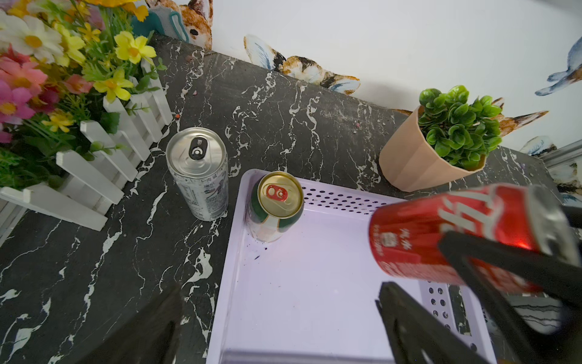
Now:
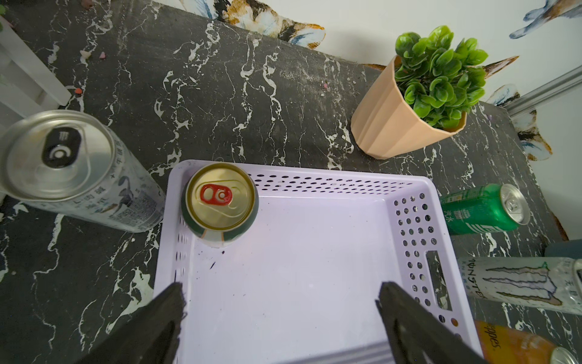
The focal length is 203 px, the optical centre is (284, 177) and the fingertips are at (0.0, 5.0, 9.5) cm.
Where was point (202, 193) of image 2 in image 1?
[268, 190]
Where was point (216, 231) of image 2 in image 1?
[275, 217]
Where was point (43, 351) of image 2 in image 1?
[135, 295]
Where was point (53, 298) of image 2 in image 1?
[146, 258]
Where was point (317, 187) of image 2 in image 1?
[347, 206]
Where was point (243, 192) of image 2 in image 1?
[295, 194]
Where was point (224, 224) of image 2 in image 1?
[280, 214]
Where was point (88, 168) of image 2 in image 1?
[209, 162]
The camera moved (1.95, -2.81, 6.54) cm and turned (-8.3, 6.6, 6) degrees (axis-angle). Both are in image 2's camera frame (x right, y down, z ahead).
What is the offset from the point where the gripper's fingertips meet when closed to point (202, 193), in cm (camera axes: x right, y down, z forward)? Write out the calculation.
Match in image 1: (268, 190)
Lens distortion: small
Corrected for the turn = (268, 190) rotated by (8.3, -6.6, -6) degrees = (244, 163)
Parallax in x = 244 - 202 = 42 px
Pixels from centre = 244 - 284 = -40 px
Depth = (focal length * move right - pixels from centre * move ahead) / parallax = (203 * 1.95 - (-40) * 6.54) / 42 = (395.85 - (-261.6)) / 42 = 657.45 / 42 = 15.7 cm
Right of the camera = (x - centre x) * depth / focal length = (202 - 284) * 15.7 / 203 = -6.3 cm
Down from the camera = (y - centre y) * depth / focal length = (193 - 177) * 15.7 / 203 = 1.2 cm
From the fingertips = (right, down, depth) - fingertips = (-6.3, 1.2, 15.7) - (0.0, 5.0, 9.5) = (-6.3, -3.8, 6.2) cm
Would closing now pinch that exact spot? no
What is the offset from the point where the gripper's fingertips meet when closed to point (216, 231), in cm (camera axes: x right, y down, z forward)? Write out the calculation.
Match in image 1: (275, 217)
Lens distortion: small
Corrected for the turn = (275, 217) rotated by (8.3, -6.6, -6) degrees = (254, 189)
Parallax in y = 189 - 231 = -42 px
Pixels from centre = 189 - 177 = 12 px
Depth = (focal length * move down - pixels from centre * move ahead) / parallax = (203 * (-2.81) - 12 * 6.54) / (-42) = (-570.43 - 78.48) / (-42) = -648.91 / (-42) = 15.5 cm
Right of the camera ~ -5.2 cm
Down from the camera ~ 3.8 cm
From the fingertips = (right, down, depth) - fingertips = (-5.2, 3.8, 15.5) - (0.0, 5.0, 9.5) = (-5.2, -1.2, 6.0) cm
Would closing now pinch that exact spot? no
